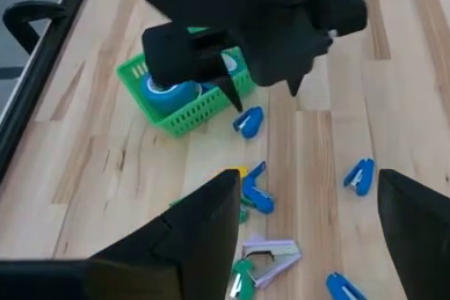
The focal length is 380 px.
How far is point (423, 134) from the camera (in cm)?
44.3
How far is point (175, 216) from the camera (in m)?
0.075
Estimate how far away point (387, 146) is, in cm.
43.8
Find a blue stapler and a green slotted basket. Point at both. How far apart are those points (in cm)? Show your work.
Blue stapler: pixel (358, 180), depth ≈ 40.5 cm
Green slotted basket: pixel (203, 108), depth ≈ 45.3 cm
Difference across the image ≈ 19.3 cm
Depth difference = 45.3 - 40.5 = 4.8 cm
Distance = √(difference across the image² + depth difference²) = √(19.3² + 4.8²) = 19.9 cm
